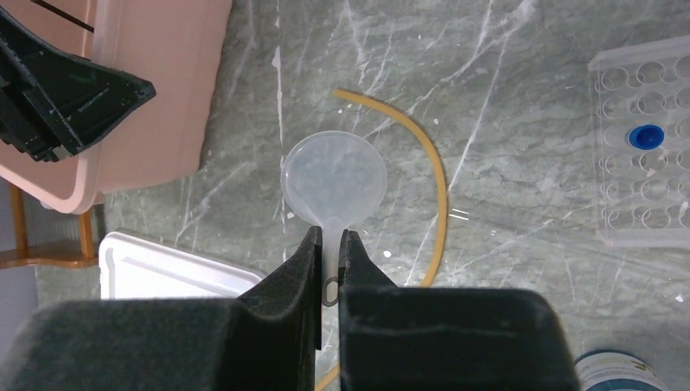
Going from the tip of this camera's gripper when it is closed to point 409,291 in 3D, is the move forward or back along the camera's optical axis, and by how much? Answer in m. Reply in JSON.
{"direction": "back", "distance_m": 0.115}

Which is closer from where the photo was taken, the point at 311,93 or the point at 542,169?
the point at 542,169

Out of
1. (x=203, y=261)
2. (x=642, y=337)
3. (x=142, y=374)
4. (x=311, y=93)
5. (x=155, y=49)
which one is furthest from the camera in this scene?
(x=203, y=261)

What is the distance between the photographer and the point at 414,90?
12.42 inches

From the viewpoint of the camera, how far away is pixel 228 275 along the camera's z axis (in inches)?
16.16

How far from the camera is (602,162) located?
26.4 centimetres

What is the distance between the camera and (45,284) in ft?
1.92

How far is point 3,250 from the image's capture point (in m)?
0.54

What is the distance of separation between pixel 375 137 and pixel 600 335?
24.7 centimetres

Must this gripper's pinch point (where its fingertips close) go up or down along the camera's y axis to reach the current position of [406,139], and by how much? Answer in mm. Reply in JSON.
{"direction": "up", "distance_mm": 68}

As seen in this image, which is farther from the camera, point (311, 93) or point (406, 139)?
point (311, 93)

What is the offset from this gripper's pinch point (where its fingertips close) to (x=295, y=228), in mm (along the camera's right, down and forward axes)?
(-54, 18, 229)

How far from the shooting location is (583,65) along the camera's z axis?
26.5 cm

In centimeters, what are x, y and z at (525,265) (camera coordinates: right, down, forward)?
(14.5, 6.0, 29.4)

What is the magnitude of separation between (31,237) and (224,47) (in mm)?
466

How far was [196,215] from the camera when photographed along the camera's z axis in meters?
0.43

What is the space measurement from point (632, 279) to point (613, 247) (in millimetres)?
28

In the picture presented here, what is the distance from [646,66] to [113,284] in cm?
63.5

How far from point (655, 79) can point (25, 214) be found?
803 mm

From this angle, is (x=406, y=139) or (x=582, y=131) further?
(x=406, y=139)

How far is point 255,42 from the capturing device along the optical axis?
0.38m

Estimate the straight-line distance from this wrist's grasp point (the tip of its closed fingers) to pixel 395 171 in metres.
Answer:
0.19

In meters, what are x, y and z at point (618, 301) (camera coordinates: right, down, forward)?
(0.207, 0.084, 0.270)

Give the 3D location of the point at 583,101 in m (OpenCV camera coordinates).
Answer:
(0.177, -0.070, 0.267)

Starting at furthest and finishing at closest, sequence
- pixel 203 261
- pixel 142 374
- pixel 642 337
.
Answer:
pixel 203 261 → pixel 642 337 → pixel 142 374

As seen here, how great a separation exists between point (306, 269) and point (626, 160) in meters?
0.27

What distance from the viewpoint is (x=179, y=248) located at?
0.45m
